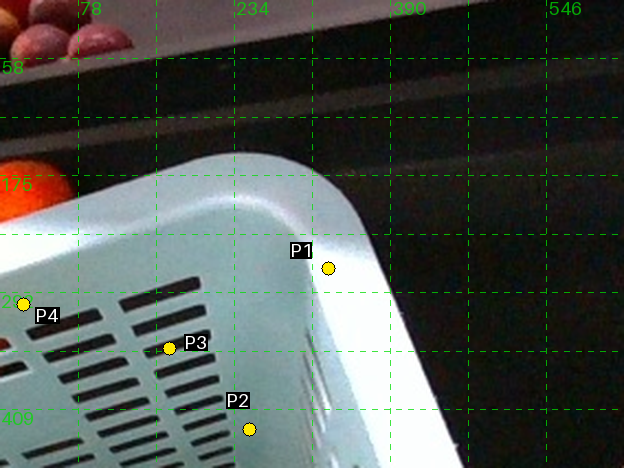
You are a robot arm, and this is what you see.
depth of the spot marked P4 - 25 centimeters.
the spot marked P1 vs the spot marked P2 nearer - The spot marked P1.
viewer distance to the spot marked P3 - 30 centimeters.
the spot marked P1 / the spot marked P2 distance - 13 centimeters.
